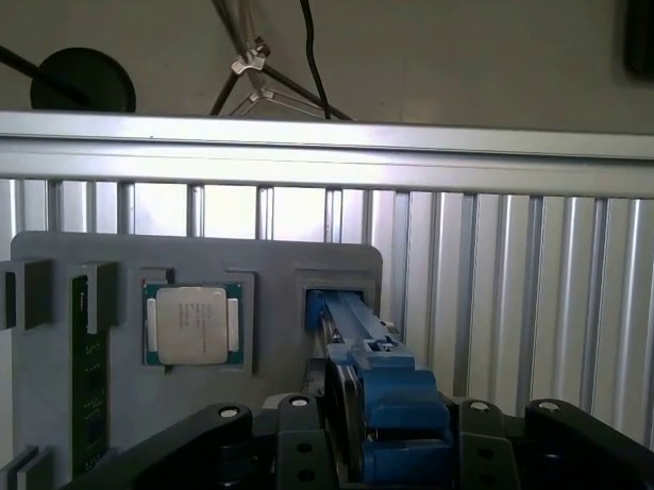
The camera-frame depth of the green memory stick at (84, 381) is 22.1 centimetres.
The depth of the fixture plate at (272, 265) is 23.8 centimetres.
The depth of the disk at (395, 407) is 10.3 centimetres.
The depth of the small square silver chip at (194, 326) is 22.6 centimetres.
